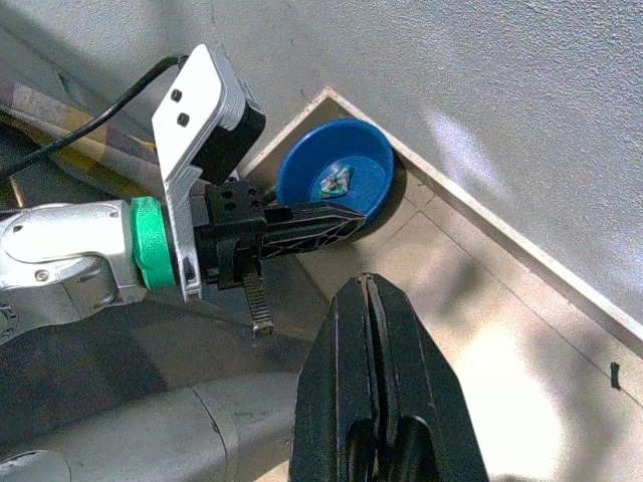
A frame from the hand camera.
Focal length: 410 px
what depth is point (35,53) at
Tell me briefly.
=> Roughly 667 millimeters from the viewpoint.
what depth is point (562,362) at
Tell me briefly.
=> Roughly 703 millimeters from the viewpoint.
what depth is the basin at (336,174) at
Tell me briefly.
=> Roughly 1008 millimeters from the viewpoint.
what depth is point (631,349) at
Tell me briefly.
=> Roughly 660 millimeters from the viewpoint.
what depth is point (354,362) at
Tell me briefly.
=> Roughly 73 millimeters from the viewpoint.
